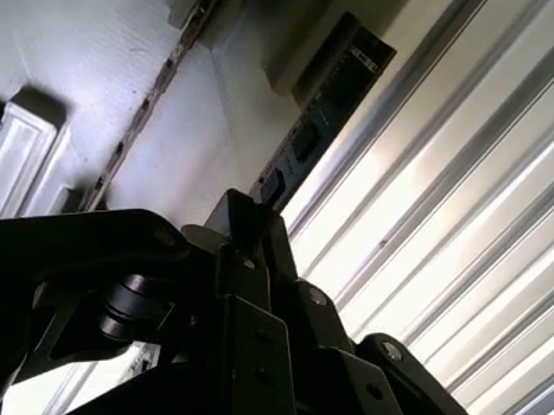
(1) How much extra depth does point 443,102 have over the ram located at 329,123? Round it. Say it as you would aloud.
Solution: Two inches
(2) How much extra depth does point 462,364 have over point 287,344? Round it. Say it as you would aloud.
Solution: Seven inches
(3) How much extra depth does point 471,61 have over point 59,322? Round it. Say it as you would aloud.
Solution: Four inches
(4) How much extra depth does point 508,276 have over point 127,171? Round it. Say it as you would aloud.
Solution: Two inches
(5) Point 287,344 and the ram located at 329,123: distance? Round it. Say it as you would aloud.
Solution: Three inches
